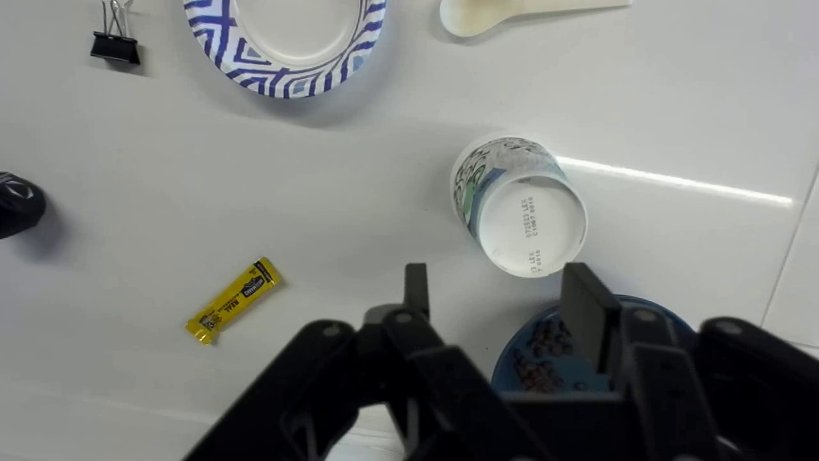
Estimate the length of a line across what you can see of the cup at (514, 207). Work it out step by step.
Actual span ≈ 6.5 cm
Opposite edges: (475, 237), (562, 171)
Span in the image = √((562 − 475)² + (237 − 171)²) = 109 px
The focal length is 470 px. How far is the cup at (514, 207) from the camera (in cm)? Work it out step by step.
Depth = focal length × actual span ÷ span in the image = 470 × 6.5 ÷ 109 = 28.0 cm
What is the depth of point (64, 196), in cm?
43.2
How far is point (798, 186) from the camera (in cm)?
38.6
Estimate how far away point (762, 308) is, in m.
0.417
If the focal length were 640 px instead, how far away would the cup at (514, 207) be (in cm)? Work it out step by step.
Depth = focal length × actual span ÷ span in the image = 640 × 6.5 ÷ 109 = 38.2 cm
